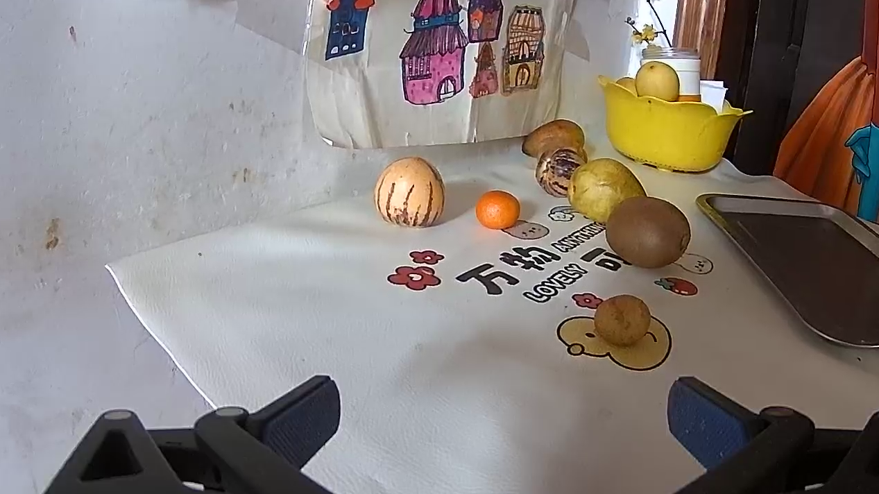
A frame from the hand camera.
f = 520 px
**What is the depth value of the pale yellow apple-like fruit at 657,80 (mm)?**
Estimated at 565 mm.

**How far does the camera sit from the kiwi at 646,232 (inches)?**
13.6 in or so.

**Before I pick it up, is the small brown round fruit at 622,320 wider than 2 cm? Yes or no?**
Yes.

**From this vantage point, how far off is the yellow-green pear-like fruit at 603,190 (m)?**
Somewhere near 0.412 m.

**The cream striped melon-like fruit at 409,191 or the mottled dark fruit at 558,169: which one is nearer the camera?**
The cream striped melon-like fruit.

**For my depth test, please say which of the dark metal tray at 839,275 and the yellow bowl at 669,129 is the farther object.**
It's the yellow bowl.

